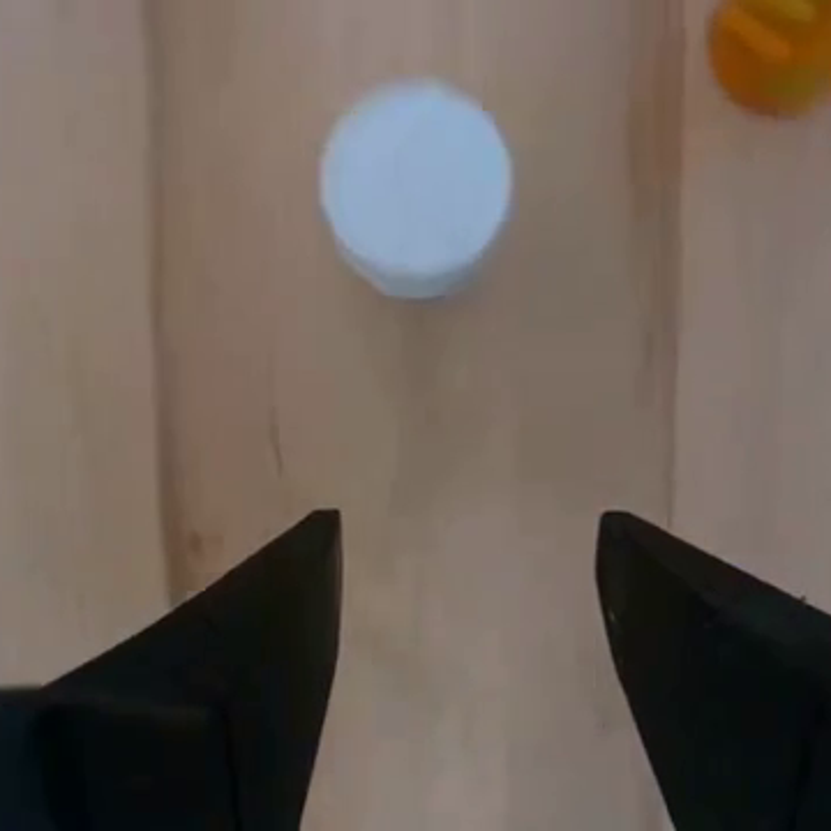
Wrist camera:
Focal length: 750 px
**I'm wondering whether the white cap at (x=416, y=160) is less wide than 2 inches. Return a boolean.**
True

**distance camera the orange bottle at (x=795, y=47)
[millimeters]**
163 millimeters

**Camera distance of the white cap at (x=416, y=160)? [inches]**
5 inches

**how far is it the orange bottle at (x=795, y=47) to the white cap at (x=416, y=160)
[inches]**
4 inches

